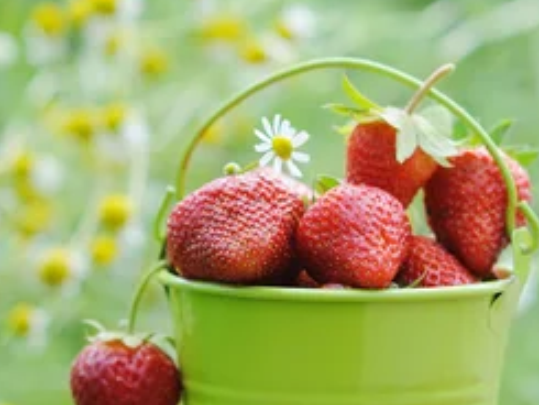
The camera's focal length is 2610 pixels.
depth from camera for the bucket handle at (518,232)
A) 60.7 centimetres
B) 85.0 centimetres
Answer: A
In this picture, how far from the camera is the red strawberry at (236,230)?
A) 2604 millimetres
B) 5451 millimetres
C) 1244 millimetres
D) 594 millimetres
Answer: D
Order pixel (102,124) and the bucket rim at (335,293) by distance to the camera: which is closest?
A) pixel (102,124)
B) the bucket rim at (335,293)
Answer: B
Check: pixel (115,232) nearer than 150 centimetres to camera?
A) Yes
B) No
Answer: A
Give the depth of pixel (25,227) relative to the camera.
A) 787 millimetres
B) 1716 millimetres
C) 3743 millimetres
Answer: A
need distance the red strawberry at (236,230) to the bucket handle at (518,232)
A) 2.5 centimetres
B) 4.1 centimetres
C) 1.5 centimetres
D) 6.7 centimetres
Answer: D
